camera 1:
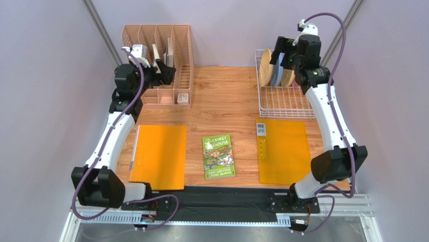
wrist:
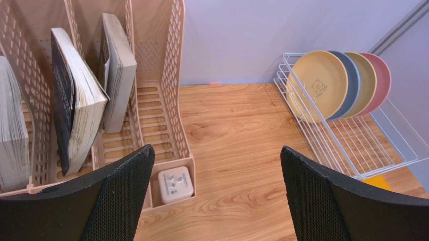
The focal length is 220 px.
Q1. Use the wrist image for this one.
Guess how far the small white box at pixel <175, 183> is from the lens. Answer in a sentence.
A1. I'd say 0.395 metres.

